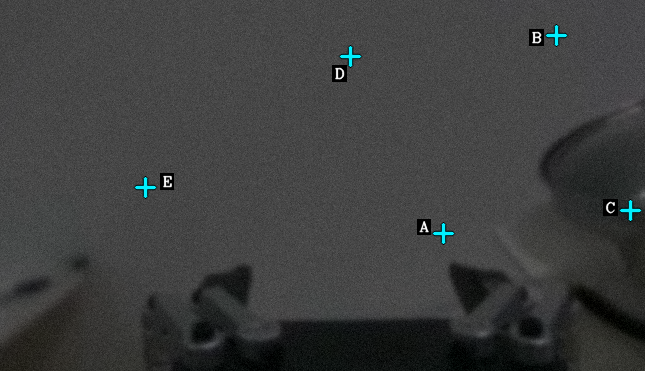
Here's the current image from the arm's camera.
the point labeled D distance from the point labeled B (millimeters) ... 248
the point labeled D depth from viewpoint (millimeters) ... 590
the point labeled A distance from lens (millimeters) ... 628
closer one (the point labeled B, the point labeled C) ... point labeled C
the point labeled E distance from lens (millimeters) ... 620
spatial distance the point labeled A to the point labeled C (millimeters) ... 401
